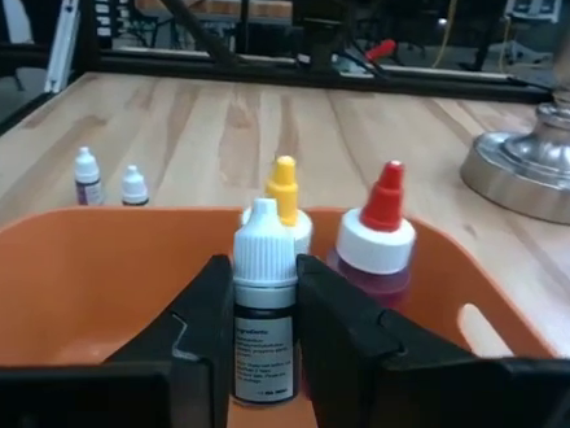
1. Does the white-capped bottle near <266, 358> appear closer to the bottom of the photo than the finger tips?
Yes.
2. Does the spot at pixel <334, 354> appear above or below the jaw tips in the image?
In the image, the spot at pixel <334, 354> is below the jaw tips.
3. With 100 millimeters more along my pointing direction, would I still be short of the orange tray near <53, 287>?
no
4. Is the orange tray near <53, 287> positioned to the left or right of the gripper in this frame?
I'd say left.
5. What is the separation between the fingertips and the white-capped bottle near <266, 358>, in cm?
Close to 2.1 centimeters.
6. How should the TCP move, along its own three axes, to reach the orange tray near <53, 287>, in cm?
The gripper should go 9.4 centimeters left, 4.9 centimeters down and 7.6 centimeters forward.
